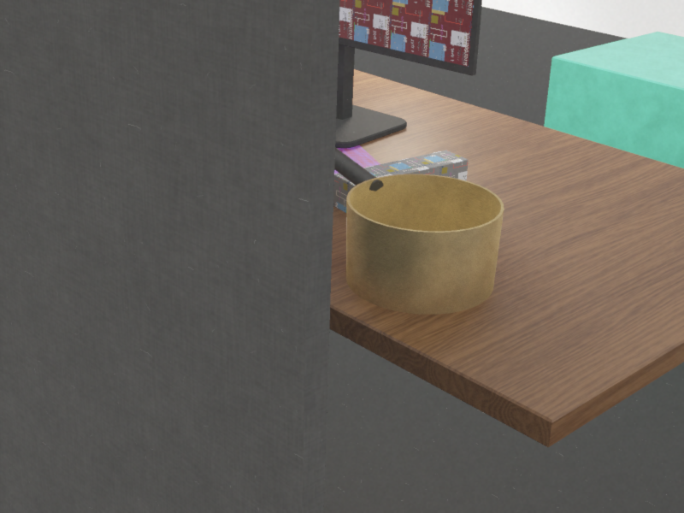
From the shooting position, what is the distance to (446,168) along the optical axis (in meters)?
1.410

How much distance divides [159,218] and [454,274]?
43.3 centimetres

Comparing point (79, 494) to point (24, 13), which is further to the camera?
point (79, 494)

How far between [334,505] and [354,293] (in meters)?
1.093

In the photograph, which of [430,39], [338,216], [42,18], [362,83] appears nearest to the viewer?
[42,18]

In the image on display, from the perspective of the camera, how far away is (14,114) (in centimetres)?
86.0

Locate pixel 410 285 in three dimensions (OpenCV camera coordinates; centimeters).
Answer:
(7.1, 3.1, 109.6)

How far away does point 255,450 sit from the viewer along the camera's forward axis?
0.728 meters

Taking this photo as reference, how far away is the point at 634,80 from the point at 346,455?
1.235m

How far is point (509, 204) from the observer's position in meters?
1.401

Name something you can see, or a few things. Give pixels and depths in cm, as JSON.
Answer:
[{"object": "pot", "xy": [417, 256], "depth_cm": 108.0}]

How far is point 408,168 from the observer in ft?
4.558

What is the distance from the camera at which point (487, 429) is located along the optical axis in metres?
2.403

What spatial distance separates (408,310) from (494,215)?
15.4 centimetres

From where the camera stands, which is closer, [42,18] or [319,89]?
[319,89]

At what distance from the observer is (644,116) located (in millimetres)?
2734

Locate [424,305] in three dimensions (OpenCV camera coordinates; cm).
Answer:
(8.6, 5.1, 110.4)

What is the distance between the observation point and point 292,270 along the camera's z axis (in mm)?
641
